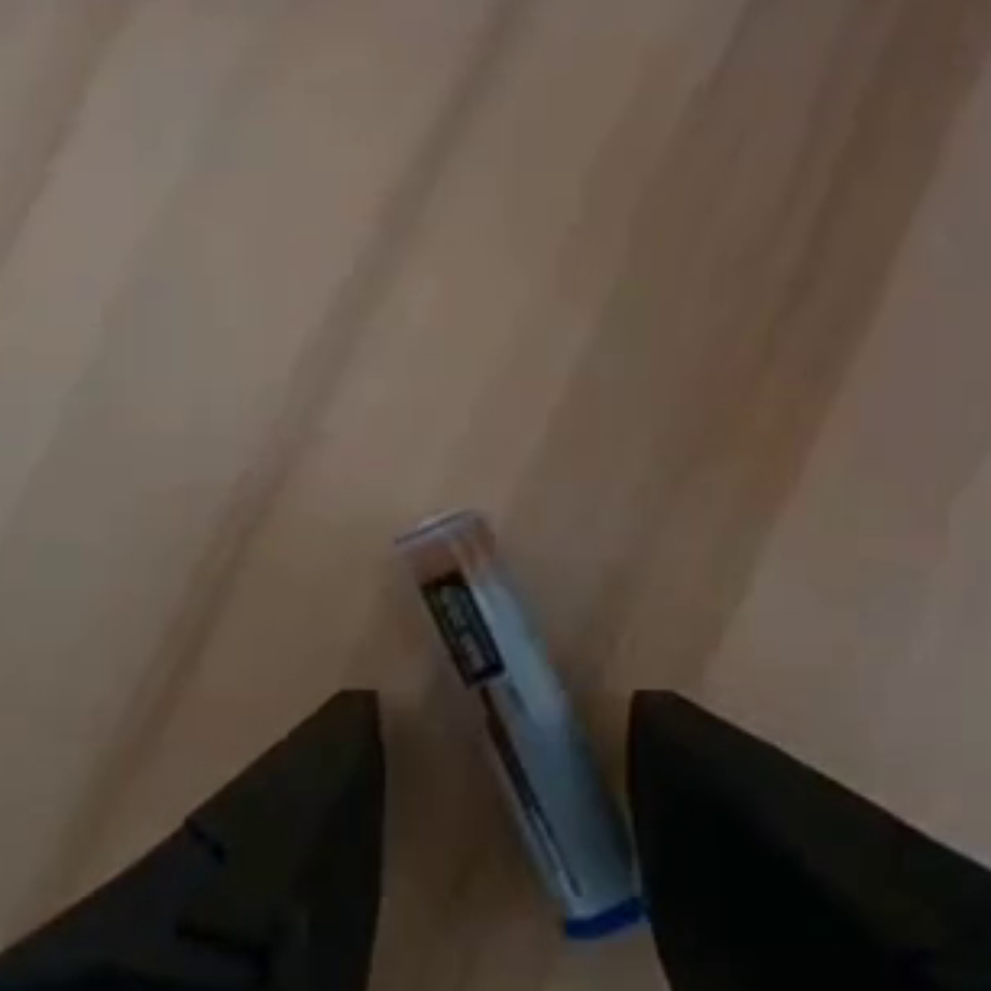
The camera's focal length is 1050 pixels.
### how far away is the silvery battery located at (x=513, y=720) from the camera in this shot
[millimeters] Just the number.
99

